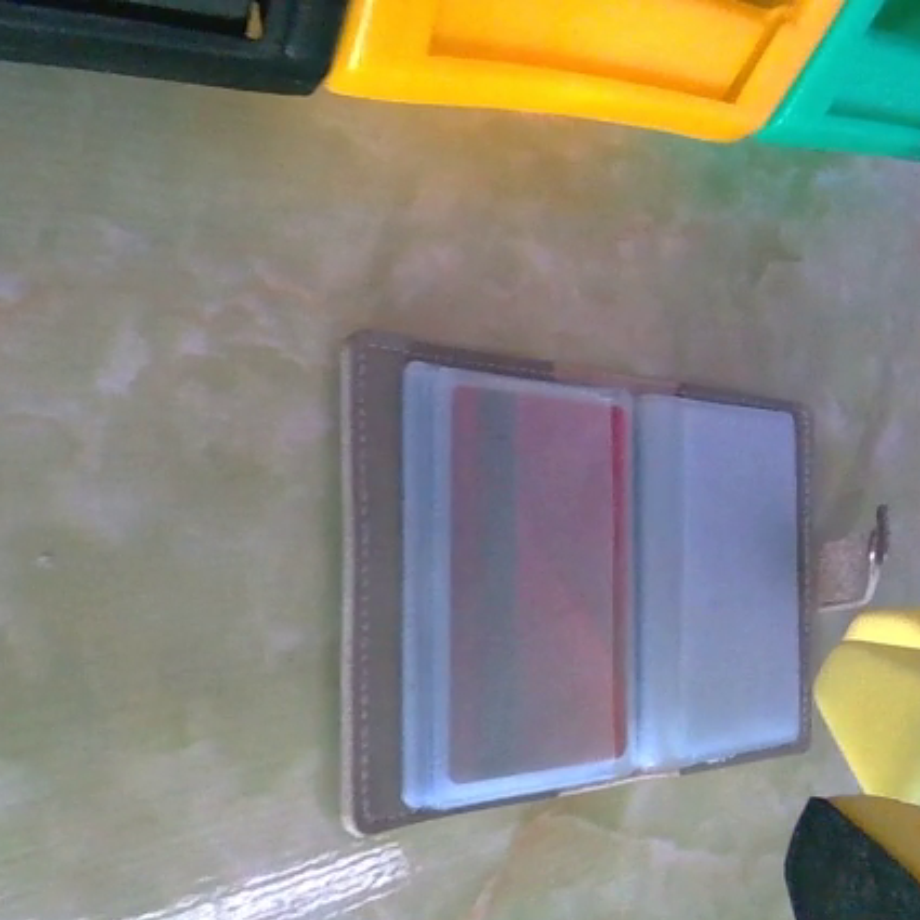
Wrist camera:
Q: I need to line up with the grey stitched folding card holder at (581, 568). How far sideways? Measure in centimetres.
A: Just about 4.6 cm to the right.
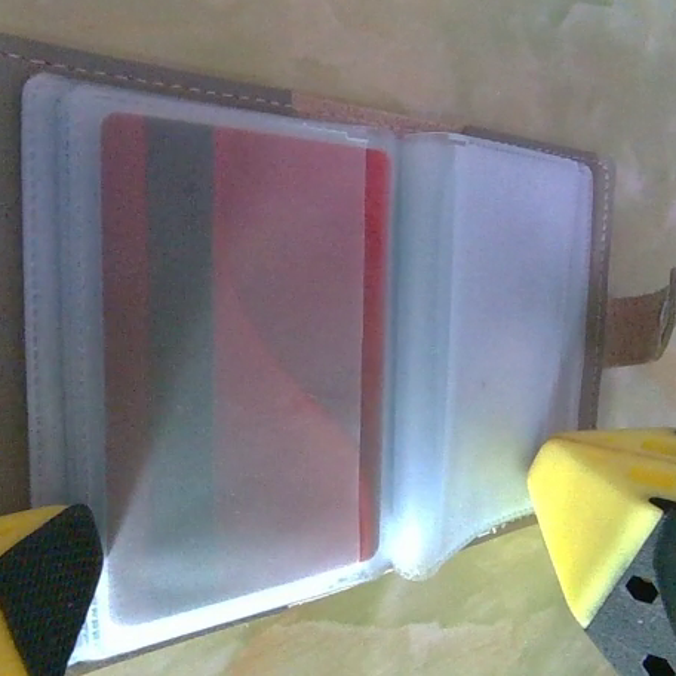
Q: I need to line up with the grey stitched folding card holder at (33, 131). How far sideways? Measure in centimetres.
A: Just about 5.2 cm to the left.
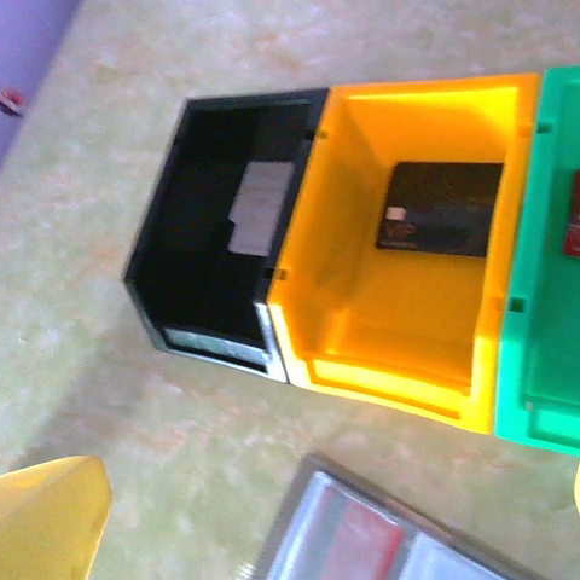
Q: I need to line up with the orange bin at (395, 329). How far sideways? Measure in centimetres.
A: Just about 3.8 cm to the right.
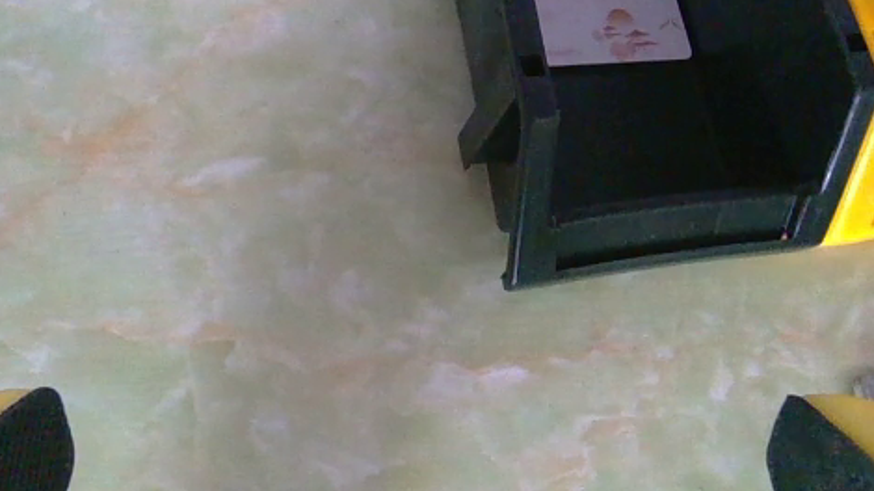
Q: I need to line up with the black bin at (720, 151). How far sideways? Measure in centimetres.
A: Just about 12.1 cm to the right.
